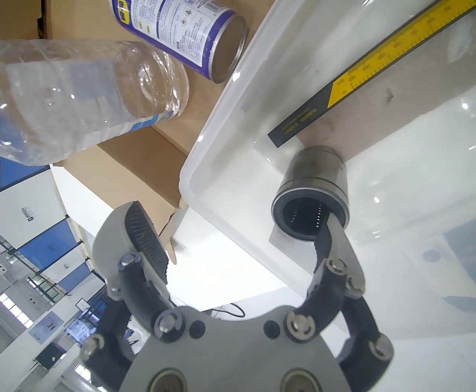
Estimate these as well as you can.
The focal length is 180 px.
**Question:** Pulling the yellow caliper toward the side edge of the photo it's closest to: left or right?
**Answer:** right

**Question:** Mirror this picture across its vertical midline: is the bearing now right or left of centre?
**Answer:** left

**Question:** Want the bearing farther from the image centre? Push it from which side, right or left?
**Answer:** left

